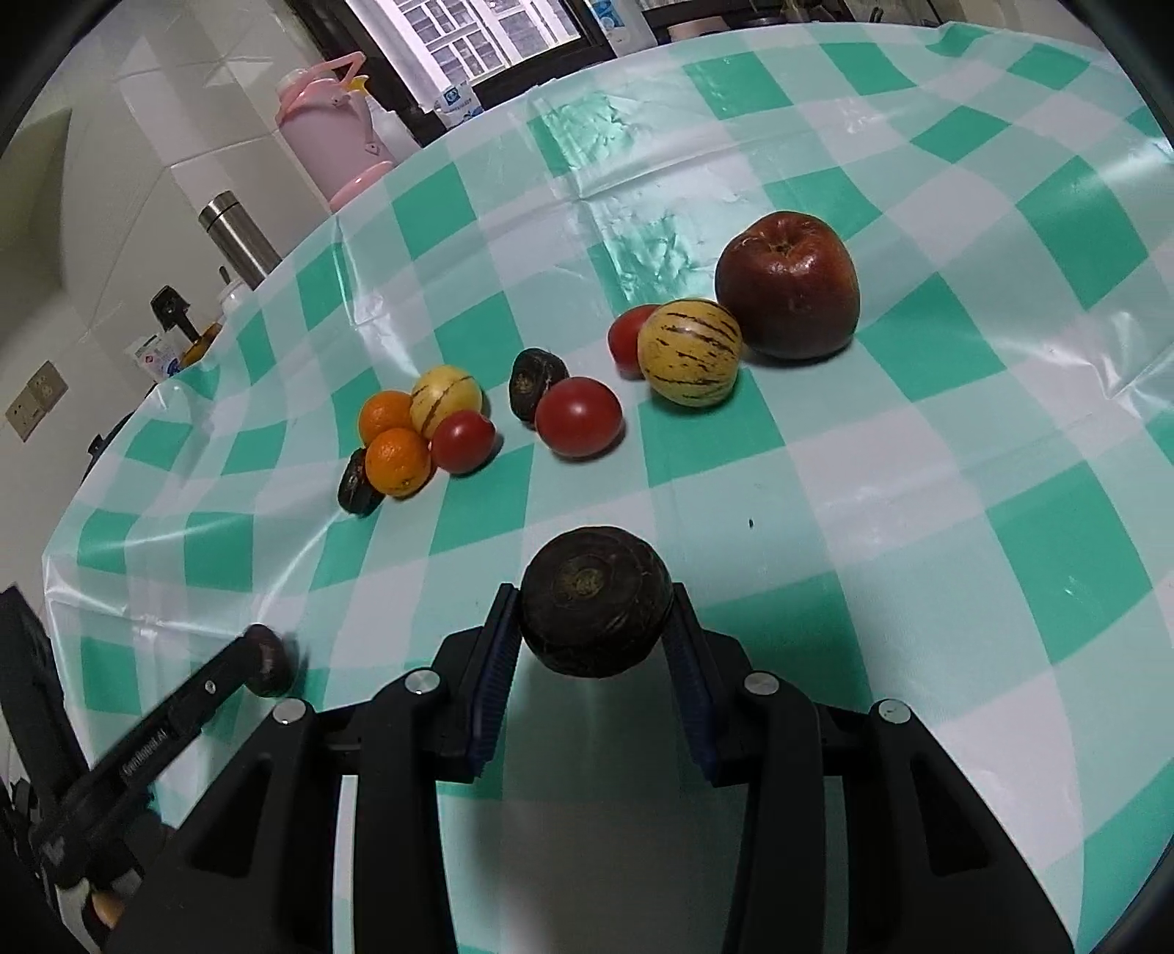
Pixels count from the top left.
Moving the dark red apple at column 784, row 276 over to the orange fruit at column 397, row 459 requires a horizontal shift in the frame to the left.
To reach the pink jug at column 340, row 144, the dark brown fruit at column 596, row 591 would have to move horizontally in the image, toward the left.
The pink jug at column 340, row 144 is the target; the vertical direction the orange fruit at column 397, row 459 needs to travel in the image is up.
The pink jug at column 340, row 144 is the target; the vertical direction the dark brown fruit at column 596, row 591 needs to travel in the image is up.
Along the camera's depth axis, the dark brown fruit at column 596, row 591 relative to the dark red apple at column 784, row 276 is closer.
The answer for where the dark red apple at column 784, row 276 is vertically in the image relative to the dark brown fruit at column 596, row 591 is up.
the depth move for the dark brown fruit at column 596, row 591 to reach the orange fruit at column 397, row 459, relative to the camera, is farther
